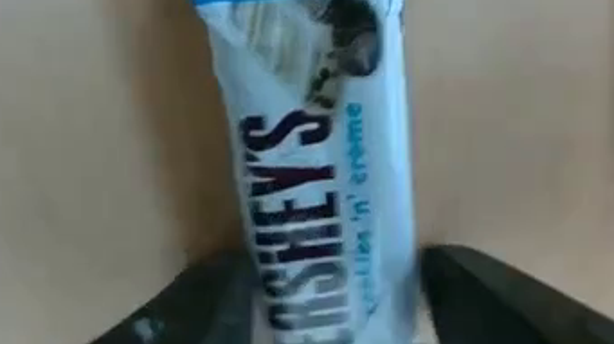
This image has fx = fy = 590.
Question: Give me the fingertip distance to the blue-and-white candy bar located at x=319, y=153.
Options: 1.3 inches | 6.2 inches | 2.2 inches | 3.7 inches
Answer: 1.3 inches

